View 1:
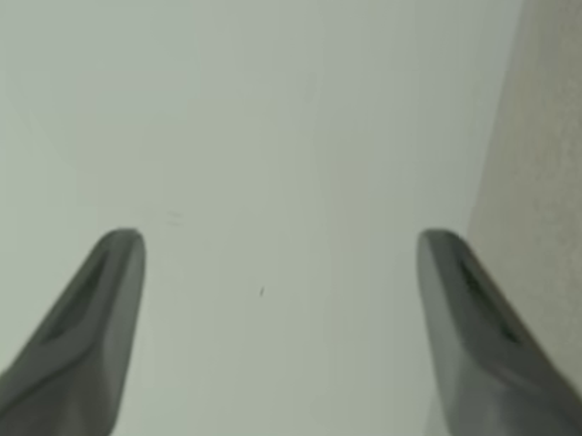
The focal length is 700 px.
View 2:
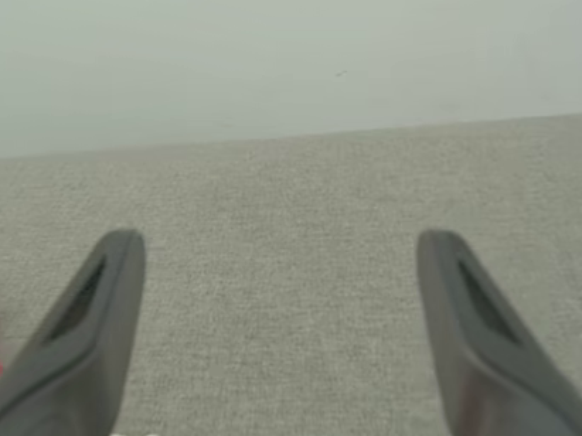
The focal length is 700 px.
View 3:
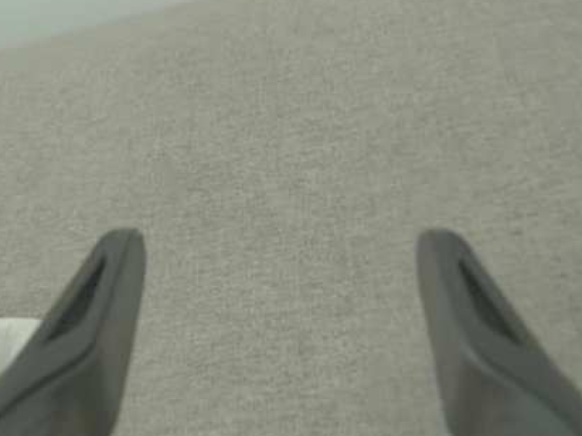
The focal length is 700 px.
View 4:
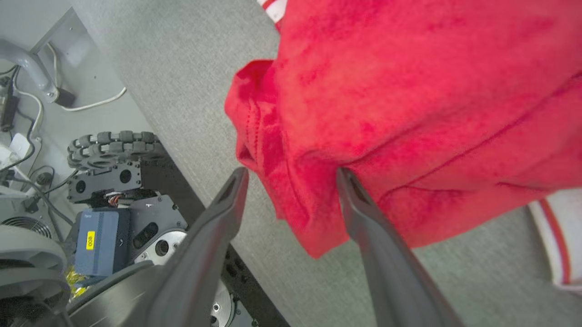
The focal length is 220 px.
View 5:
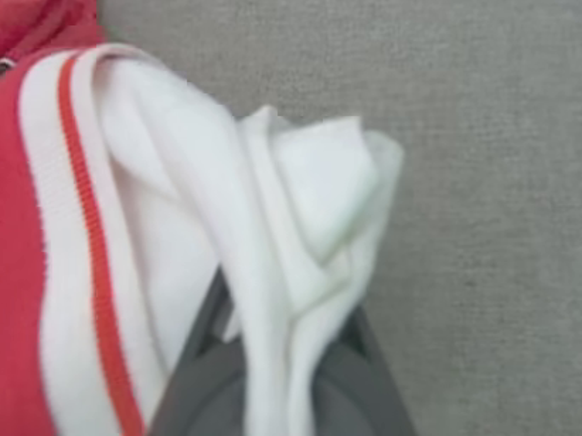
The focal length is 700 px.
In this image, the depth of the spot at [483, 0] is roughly 298 mm.
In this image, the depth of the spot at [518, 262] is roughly 239 mm.
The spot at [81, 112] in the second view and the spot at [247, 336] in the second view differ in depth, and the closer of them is the spot at [247, 336] in the second view.
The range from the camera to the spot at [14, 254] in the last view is 121 mm.
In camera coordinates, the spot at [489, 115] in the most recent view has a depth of 268 mm.
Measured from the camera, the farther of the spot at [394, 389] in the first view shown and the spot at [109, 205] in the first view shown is the spot at [394, 389] in the first view shown.
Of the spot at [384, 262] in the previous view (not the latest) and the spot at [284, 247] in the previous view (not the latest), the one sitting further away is the spot at [284, 247] in the previous view (not the latest).
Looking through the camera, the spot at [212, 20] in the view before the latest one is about 169 mm away.
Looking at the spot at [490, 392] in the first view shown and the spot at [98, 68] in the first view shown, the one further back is the spot at [98, 68] in the first view shown.
